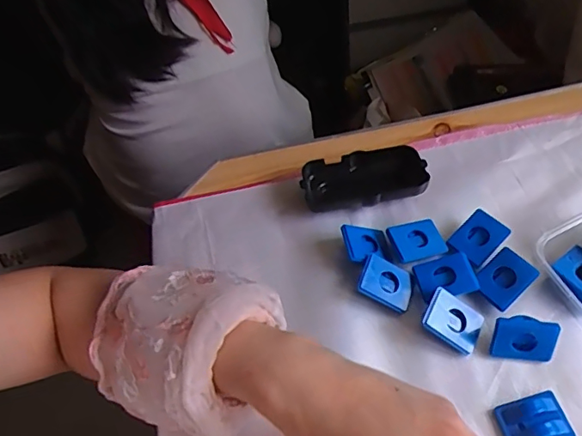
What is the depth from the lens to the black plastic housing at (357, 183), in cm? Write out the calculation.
Edge pixels: (303, 190), (427, 165)
Actual span across the view ≈ 11.4 cm
Span in pixels = √((427 - 303)² + (190 - 165)²) = 126 px
Focal length ≈ 510 px
Depth = focal length × actual span / span in pixels = 510 × 11.4 / 126 = 46.1 cm
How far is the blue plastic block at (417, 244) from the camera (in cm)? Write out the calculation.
Edge pixels: (391, 247), (440, 234)
Actual span across the view ≈ 4.2 cm
Span in pixels = √((440 - 391)² + (247 - 234)²) = 51 px
Depth = focal length × actual span / span in pixels = 510 × 4.2 / 51 = 42.0 cm
